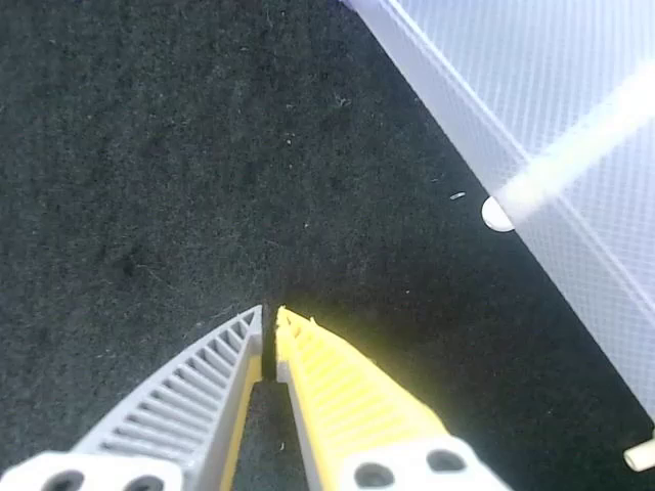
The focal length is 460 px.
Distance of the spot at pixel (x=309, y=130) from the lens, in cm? Roughly 14.0 cm from the viewpoint.
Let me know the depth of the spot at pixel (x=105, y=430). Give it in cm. 7.8 cm, roughly.
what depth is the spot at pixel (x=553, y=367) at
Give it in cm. Its depth is about 13.3 cm.
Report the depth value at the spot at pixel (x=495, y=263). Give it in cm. 13.6 cm.
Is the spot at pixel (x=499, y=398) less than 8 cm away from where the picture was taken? No.
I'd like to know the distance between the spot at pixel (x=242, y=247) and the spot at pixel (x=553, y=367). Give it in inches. I get 3.8 in.
